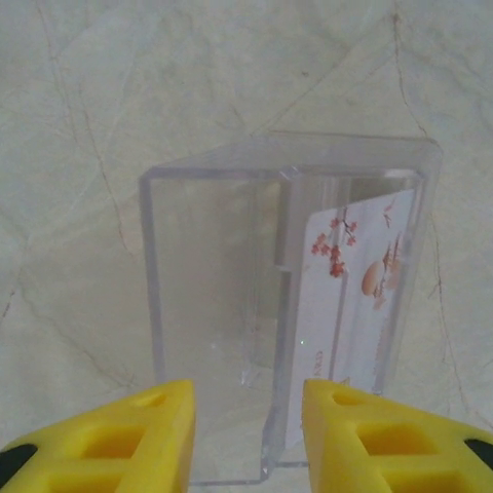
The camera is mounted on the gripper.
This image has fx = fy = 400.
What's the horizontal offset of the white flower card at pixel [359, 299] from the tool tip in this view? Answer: right: 39 mm
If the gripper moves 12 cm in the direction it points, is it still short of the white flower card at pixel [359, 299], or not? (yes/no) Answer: no
